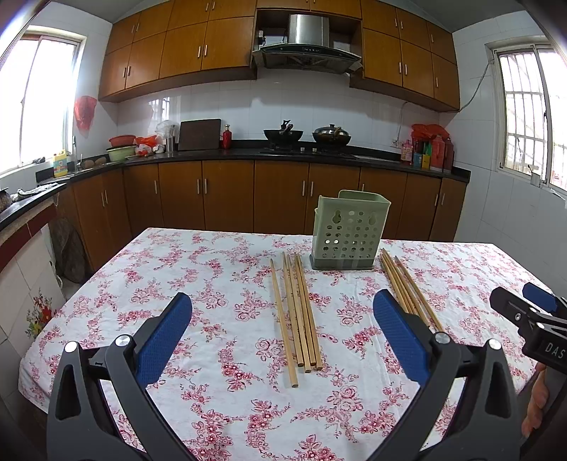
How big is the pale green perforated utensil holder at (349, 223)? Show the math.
Physical span ≈ 15.7 cm
Edge pixels: (346, 270), (354, 190)
Span in the image = √((354 − 346)² + (270 − 190)²) = 80 px
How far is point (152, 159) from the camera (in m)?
1.424
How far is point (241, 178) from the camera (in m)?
1.494
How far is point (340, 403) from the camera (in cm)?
16.8
